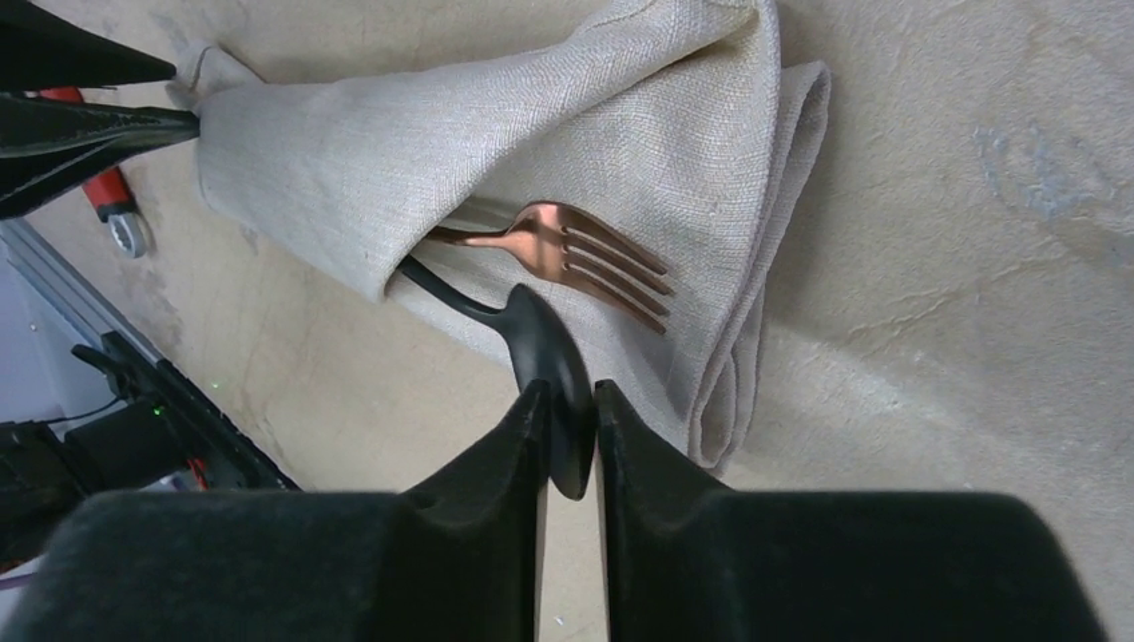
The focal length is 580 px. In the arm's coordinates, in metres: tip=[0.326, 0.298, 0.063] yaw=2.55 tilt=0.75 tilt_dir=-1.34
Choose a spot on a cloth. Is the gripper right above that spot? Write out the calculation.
Cloth: at (647, 123)
Spot straight below the gripper: (619, 355)
Gap right in the image: about 0.010 m
Gap up in the image: about 0.064 m
Image right, in the arm's axes = (cos(yaw), sin(yaw)) = (cos(2.55), sin(2.55)) = (-0.830, 0.558)
Image up, in the arm's axes = (-sin(yaw), cos(yaw)) = (-0.558, -0.830)
Move = gap right * image right + gap up * image up = 0.010 * (-0.830, 0.558) + 0.064 * (-0.558, -0.830) = (-0.044, -0.048) m
Target = tip + move = (0.326, 0.298) + (-0.044, -0.048) = (0.282, 0.250) m
Distance to move = sqrt((-0.044)^2 + (-0.048)^2) = 0.065 m
Lined up (within 0.02 m)? 0.065 >= 0.02, so no
